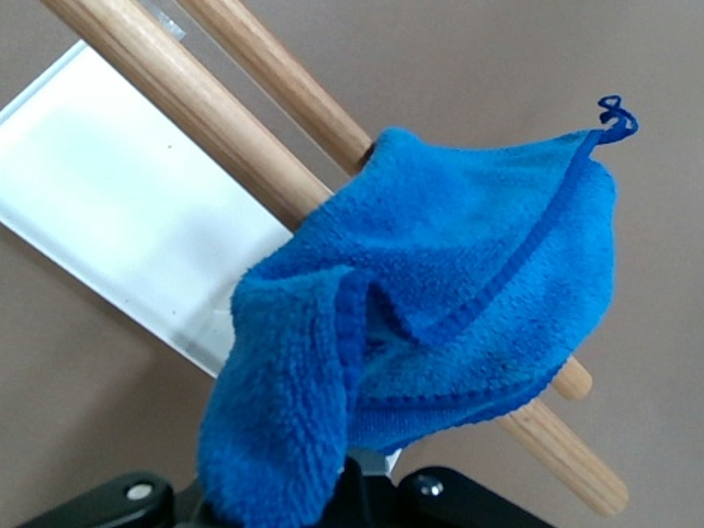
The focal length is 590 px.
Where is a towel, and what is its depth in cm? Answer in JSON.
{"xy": [428, 301], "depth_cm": 14.3}
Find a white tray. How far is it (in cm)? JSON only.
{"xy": [82, 168], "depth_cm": 24.4}
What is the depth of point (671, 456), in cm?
42.1
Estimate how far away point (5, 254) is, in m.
0.23
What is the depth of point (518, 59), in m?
0.41
